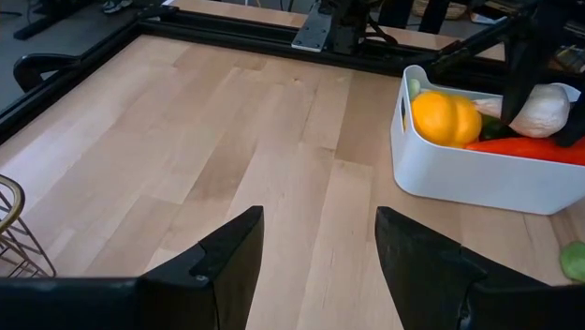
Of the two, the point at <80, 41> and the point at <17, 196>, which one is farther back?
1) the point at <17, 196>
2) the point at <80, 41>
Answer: 2
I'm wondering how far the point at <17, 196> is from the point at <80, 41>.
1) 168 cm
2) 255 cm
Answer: 2
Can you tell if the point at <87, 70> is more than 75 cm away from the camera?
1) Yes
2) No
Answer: 2
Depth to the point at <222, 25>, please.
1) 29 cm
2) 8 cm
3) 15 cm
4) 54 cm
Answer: 4
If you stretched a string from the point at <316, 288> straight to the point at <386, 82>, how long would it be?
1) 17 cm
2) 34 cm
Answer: 2
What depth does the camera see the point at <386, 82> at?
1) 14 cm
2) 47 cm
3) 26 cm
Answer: 2
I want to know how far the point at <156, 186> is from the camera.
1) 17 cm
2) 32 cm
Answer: 2
